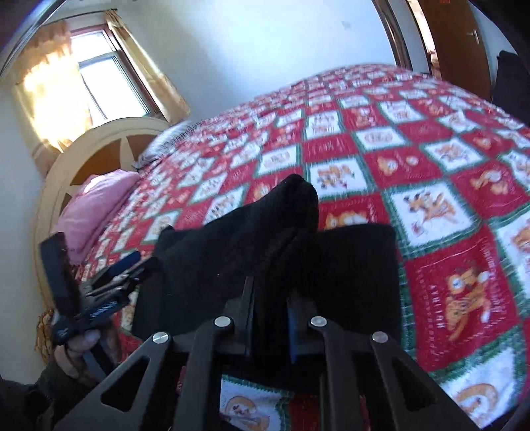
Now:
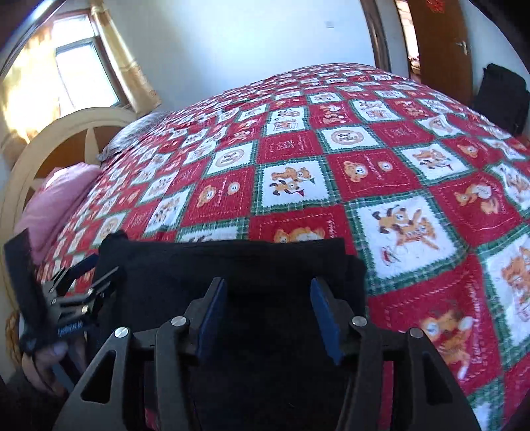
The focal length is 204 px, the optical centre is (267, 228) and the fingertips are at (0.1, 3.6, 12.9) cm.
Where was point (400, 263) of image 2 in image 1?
[427, 234]
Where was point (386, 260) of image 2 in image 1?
[416, 232]
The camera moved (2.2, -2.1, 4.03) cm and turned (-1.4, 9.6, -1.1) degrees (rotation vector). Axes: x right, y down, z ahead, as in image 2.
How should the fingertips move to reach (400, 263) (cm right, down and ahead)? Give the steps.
Match in image 1: (427, 234)
Lens distortion: too large to triangulate
Depth ≈ 12.5 cm
Right of the camera ≈ 9.8 cm
Down from the camera ≈ 2.6 cm
Offset = (right, down, depth) − fingertips = (9.8, 2.6, 12.5) − (0.1, 3.6, 12.9) = (9.7, -1.0, -0.4) cm
Between the fingers? no
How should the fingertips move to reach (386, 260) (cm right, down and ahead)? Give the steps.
Match in image 1: (416, 232)
Lens distortion: significant, but it mostly cancels in the depth
With the camera's turn undone = (416, 232) rotated by (1.4, -9.6, 1.1) degrees = (369, 229)
Disparity in y = 229 − 260 = -31 px
Pixels from centre = 229 − 228 = 1 px
Depth = (focal length × move down − pixels from centre × move ahead) ÷ disparity = (204 × (-2.1) − 1 × 4.03) ÷ (-31) = (-428.4 − 4.03) ÷ (-31) = -432.43 ÷ (-31) = 13.9 cm
Right of the camera ≈ 9.4 cm
Down from the camera ≈ 2.5 cm
Offset = (right, down, depth) − fingertips = (9.4, 2.5, 13.9) − (0.1, 3.6, 12.9) = (9.3, -1.1, 1.0) cm
Between the fingers? no
